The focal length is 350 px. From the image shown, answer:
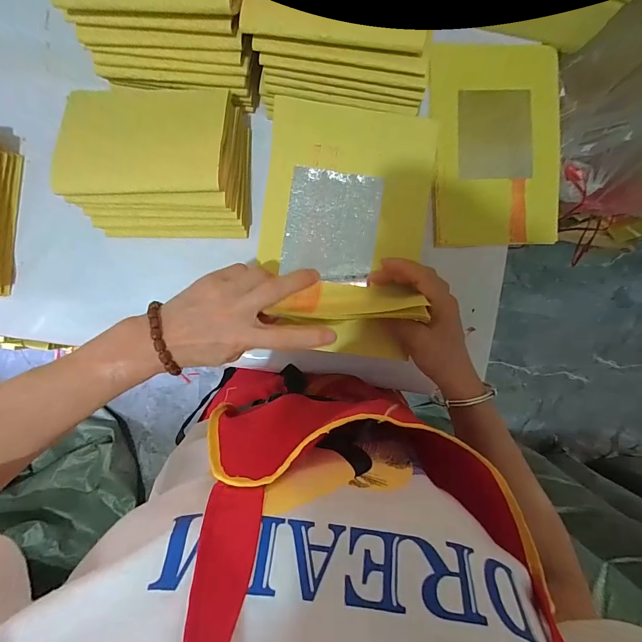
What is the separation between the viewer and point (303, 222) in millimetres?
346

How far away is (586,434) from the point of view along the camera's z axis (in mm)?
1420

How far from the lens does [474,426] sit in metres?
0.32

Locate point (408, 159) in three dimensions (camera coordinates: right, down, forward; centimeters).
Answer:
(8.3, -15.3, 33.7)

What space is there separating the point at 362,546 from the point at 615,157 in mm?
612

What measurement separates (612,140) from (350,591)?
0.61m

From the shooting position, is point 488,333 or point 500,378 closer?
point 488,333

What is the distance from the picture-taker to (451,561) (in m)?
0.16

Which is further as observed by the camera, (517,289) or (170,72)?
(517,289)

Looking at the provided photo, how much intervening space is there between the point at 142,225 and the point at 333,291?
0.23 meters

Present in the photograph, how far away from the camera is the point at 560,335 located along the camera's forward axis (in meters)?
1.36

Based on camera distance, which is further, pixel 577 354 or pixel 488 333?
pixel 577 354

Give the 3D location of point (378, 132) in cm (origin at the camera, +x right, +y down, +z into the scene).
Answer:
(5.5, -18.0, 33.7)

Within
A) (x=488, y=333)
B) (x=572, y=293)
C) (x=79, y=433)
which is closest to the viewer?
(x=488, y=333)

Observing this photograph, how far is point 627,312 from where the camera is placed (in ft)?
4.53

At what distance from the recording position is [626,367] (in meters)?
1.36

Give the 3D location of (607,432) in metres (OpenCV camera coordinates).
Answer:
(1.131, 0.440, 1.400)

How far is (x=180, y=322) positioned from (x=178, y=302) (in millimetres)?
19

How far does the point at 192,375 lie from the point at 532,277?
134.2 centimetres

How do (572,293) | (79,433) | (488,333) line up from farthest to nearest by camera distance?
(572,293) → (79,433) → (488,333)

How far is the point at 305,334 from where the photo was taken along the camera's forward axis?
0.901ft

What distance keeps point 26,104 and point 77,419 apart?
547mm

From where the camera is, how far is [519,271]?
136.6 centimetres
